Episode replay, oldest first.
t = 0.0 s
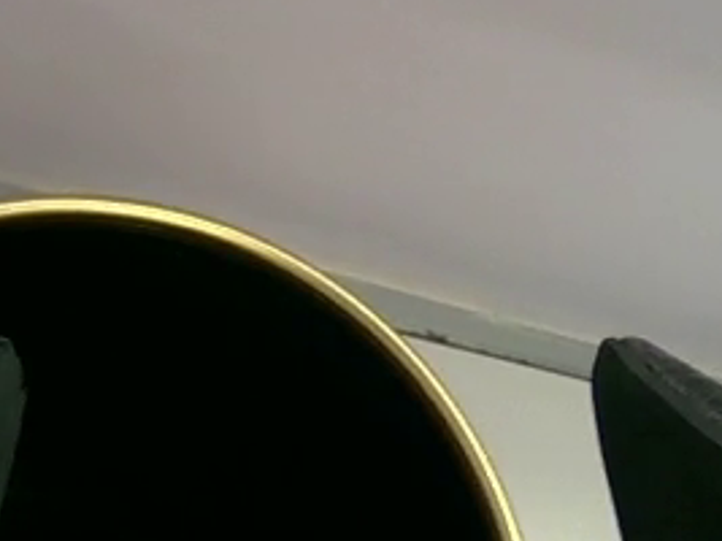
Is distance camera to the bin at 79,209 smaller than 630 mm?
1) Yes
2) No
1)

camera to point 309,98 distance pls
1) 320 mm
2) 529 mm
2)

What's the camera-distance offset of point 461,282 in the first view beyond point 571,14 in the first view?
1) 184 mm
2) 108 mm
1)

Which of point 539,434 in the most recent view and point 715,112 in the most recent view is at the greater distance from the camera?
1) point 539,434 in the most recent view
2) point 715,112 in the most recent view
1)

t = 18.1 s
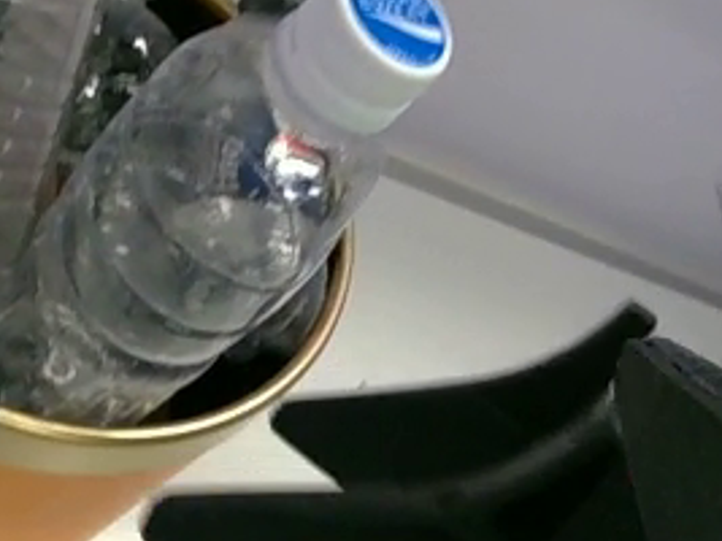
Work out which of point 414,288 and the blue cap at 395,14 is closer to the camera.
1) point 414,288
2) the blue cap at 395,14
2)

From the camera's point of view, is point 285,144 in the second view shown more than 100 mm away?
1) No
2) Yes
2)

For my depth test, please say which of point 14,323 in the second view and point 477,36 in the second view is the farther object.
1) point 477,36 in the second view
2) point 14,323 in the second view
1)

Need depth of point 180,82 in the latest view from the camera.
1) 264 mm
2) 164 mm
1)

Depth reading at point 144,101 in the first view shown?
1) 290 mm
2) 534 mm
2)

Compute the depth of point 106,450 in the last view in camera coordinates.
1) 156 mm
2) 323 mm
2)

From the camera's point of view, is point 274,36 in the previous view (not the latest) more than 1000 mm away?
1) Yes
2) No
2)

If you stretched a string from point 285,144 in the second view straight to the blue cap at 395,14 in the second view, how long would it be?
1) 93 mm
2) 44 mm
2)

